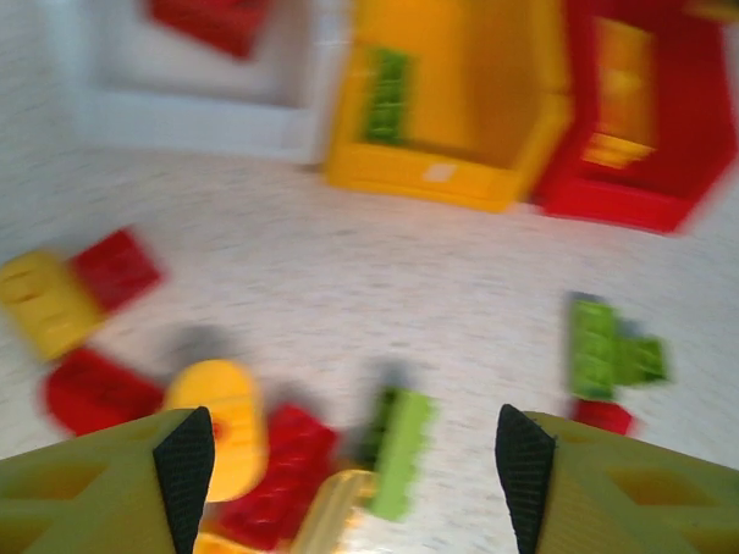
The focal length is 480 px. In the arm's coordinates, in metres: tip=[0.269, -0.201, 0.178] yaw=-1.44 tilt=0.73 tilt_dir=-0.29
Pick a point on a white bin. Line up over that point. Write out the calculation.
White bin: at (192, 121)
Spot straight below the gripper: (253, 384)
Offset right in the picture ≈ -0.036 m
Offset up in the picture ≈ 0.125 m
Picture right, in the arm's axes = (cos(yaw), sin(yaw)) = (cos(-1.44), sin(-1.44)) = (0.130, -0.991)
Picture up, in the arm's axes = (-sin(yaw), cos(yaw)) = (0.991, 0.130)
Move = offset right × picture right + offset up × picture up = -0.036 × (0.130, -0.991) + 0.125 × (0.991, 0.130) = (0.119, 0.052) m
New position = tip + move = (0.269, -0.201) + (0.119, 0.052) = (0.388, -0.149) m
Length of the move = √(0.119² + 0.052²) = 0.130 m
Already lined up (within 0.02 m)? 0.130 ≥ 0.02, so no
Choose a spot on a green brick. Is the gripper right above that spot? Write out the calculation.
Green brick: at (398, 452)
Spot straight below the gripper: (253, 384)
Offset right in the picture ≈ 0.075 m
Offset up in the picture ≈ -0.035 m
Picture right, in the arm's axes = (cos(yaw), sin(yaw)) = (cos(-1.44), sin(-1.44)) = (0.130, -0.991)
Picture up, in the arm's axes = (-sin(yaw), cos(yaw)) = (0.991, 0.130)
Move = offset right × picture right + offset up × picture up = 0.075 × (0.130, -0.991) + (-0.035) × (0.991, 0.130) = (-0.025, -0.079) m
New position = tip + move = (0.269, -0.201) + (-0.025, -0.079) = (0.244, -0.280) m
Length of the move = √((-0.025)² + (-0.079)²) = 0.083 m
Lined up (within 0.02 m)? 0.083 ≥ 0.02, so no
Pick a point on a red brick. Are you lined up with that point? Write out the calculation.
Red brick: at (209, 5)
Spot straight below the gripper: (253, 384)
Offset right in the picture ≈ -0.032 m
Offset up in the picture ≈ 0.194 m
Picture right, in the arm's axes = (cos(yaw), sin(yaw)) = (cos(-1.44), sin(-1.44)) = (0.130, -0.991)
Picture up, in the arm's axes = (-sin(yaw), cos(yaw)) = (0.991, 0.130)
Move = offset right × picture right + offset up × picture up = -0.032 × (0.130, -0.991) + 0.194 × (0.991, 0.130) = (0.188, 0.057) m
New position = tip + move = (0.269, -0.201) + (0.188, 0.057) = (0.457, -0.144) m
Length of the move = √(0.188² + 0.057²) = 0.196 m
Lined up (within 0.02 m)? 0.196 ≥ 0.02, so no
